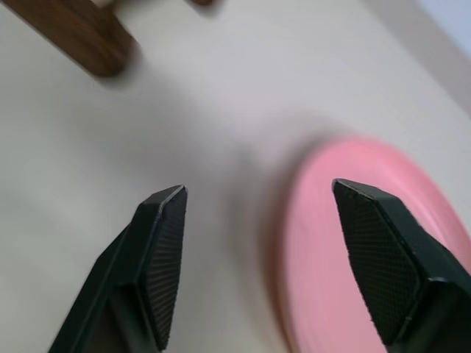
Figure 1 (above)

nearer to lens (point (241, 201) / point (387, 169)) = Point (241, 201)
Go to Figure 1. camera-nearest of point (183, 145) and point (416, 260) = Point (416, 260)
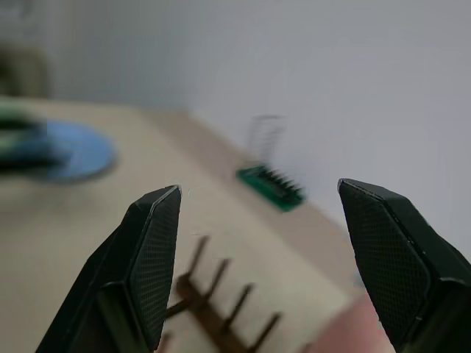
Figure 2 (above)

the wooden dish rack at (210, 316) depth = 0.327 m
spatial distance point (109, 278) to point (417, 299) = 0.065 m
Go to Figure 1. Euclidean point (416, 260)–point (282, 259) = 0.097 m
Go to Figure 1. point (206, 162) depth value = 0.157 m
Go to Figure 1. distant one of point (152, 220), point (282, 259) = Point (282, 259)
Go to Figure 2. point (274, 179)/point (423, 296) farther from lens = Point (274, 179)
